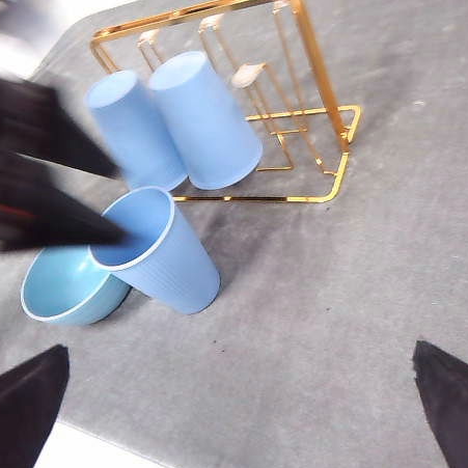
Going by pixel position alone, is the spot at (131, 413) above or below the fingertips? Below.
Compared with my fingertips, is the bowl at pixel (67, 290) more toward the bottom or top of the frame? Top.
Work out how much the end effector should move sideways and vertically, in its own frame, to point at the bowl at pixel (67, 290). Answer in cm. Left 18.9cm, down 15.8cm.
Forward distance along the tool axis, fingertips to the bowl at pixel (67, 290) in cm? Approx. 35.7cm.
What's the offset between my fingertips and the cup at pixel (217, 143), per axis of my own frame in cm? Left 2.2cm, up 0.4cm, forward 33.4cm.
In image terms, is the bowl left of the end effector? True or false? True.
